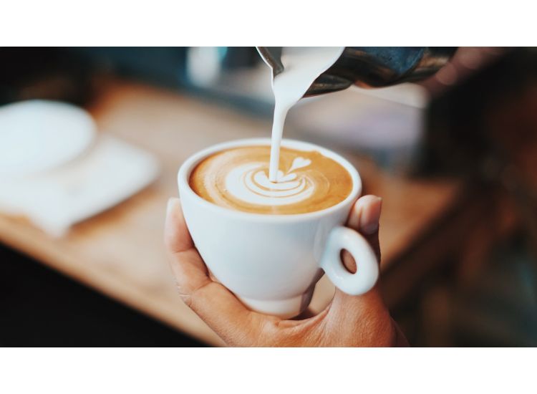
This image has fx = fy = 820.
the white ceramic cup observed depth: 0.411 metres.
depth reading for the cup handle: 0.400 metres.
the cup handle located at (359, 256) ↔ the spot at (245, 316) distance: 0.089 metres.
